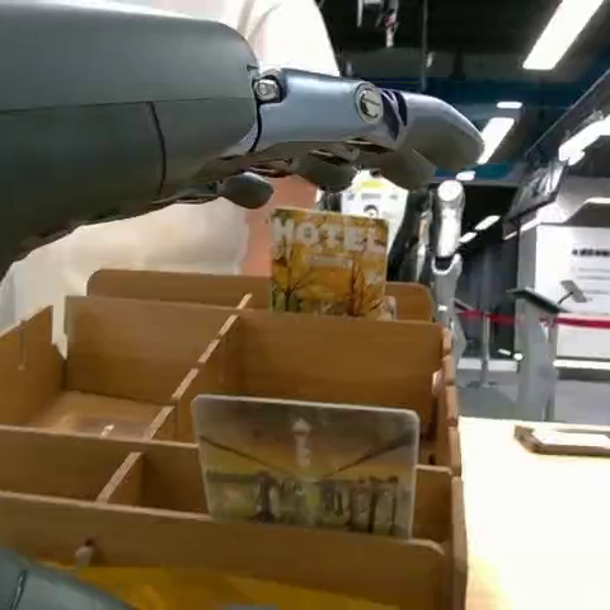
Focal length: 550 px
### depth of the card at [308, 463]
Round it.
Approx. 0.13 m

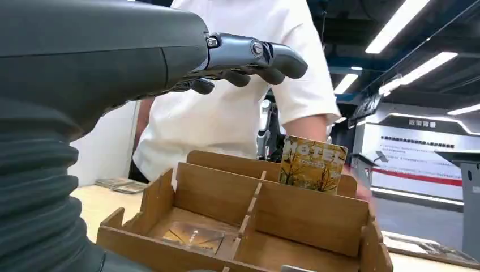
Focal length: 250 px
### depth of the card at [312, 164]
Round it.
Approx. 0.22 m

